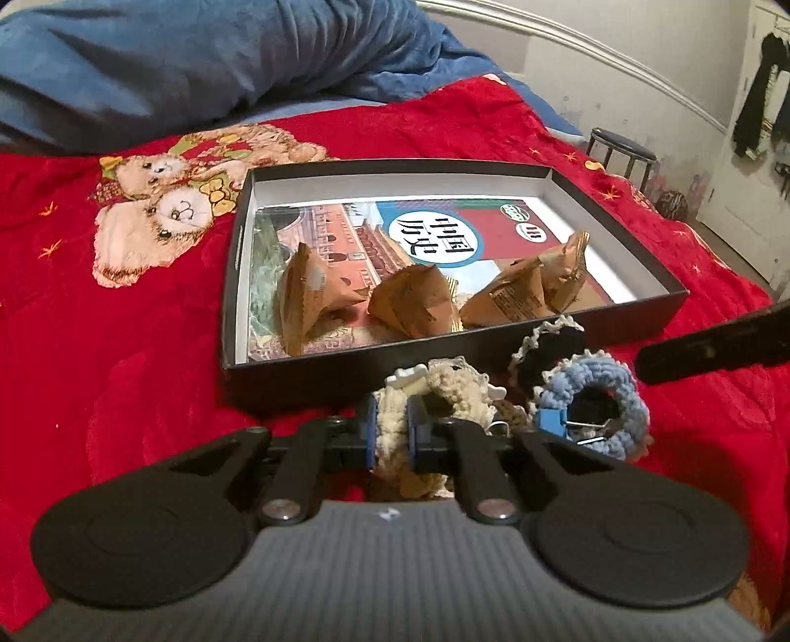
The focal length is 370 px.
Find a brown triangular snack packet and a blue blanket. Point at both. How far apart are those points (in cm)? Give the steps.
Brown triangular snack packet: at (311, 291), depth ~ 18.7 cm
Blue blanket: at (149, 52), depth ~ 33.9 cm
Difference across the image ~ 47.7 cm
Depth difference = 33.9 - 18.7 = 15.2 cm
Distance = sqrt(difference across the image**2 + depth difference**2) = sqrt(47.7**2 + 15.2**2) = 50.1 cm
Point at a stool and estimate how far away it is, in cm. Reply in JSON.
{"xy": [635, 152], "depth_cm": 109.6}
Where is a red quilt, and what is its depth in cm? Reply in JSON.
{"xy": [111, 386], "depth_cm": 15.9}
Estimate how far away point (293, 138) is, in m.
0.45
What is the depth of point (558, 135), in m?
0.64
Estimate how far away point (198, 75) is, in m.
0.42
